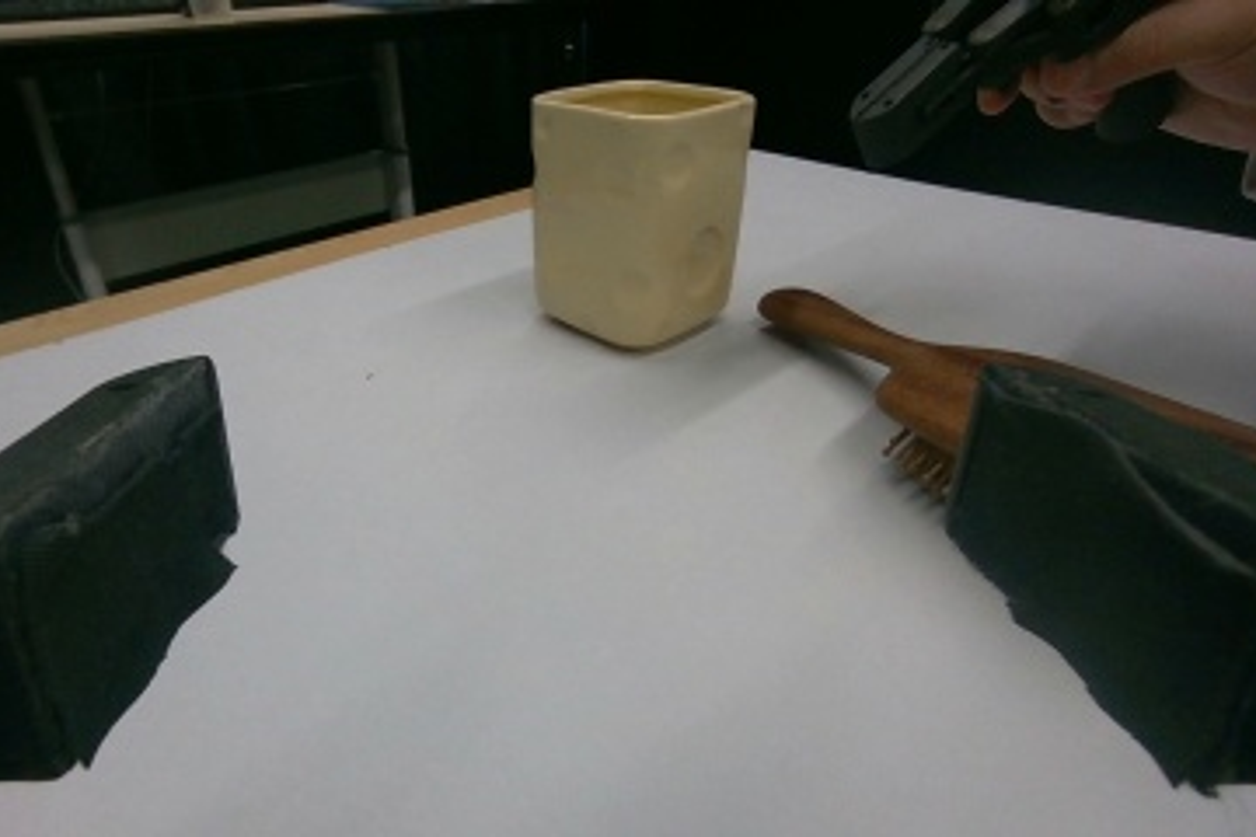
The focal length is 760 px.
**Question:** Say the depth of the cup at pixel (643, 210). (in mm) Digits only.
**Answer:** 320

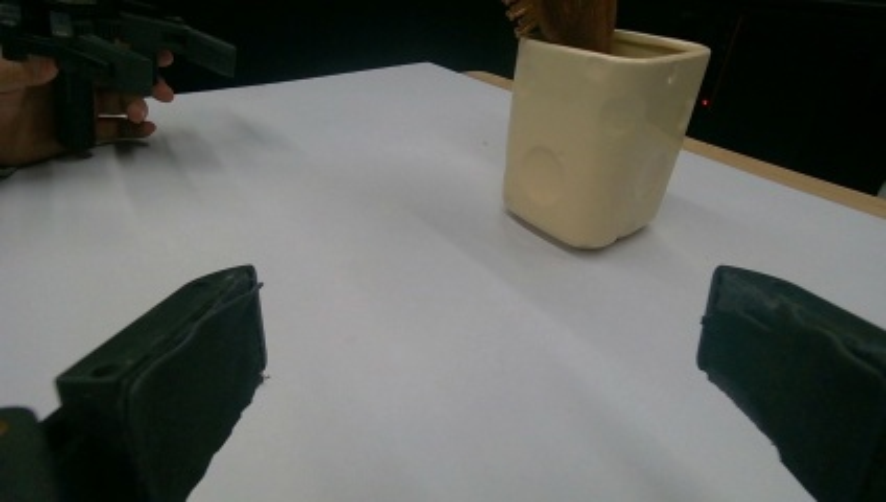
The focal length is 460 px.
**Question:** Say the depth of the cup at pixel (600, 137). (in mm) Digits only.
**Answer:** 222

